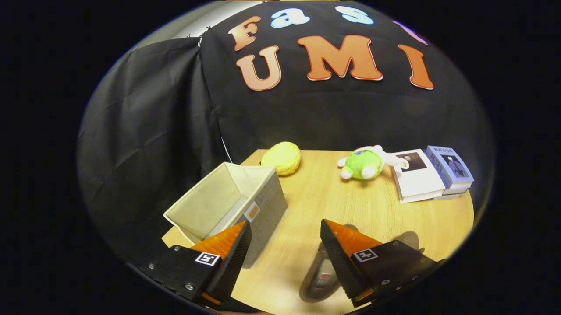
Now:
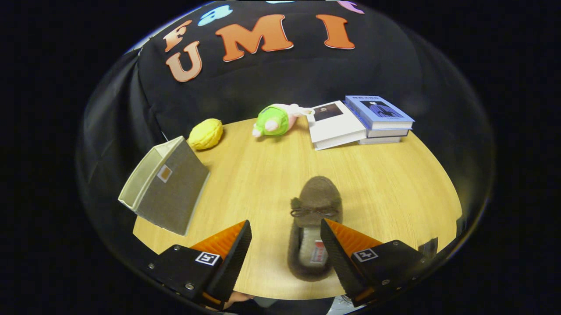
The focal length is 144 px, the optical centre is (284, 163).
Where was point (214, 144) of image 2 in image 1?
[291, 172]
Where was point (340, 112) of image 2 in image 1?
[423, 164]
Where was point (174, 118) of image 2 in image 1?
[238, 127]
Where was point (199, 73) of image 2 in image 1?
[276, 85]
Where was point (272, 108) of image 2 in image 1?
[368, 151]
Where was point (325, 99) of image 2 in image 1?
[402, 143]
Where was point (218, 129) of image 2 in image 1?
[298, 157]
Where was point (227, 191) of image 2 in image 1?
[310, 235]
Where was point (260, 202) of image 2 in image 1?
hidden
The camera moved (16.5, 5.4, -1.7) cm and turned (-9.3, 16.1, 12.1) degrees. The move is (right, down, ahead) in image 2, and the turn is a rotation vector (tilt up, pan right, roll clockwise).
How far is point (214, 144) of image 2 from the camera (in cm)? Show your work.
In image 1: (291, 172)
Lens distortion: too large to triangulate
Estimated depth ~ 55.5 cm
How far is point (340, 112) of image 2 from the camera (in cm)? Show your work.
In image 1: (423, 164)
Lens distortion: too large to triangulate
Estimated depth ~ 45.3 cm
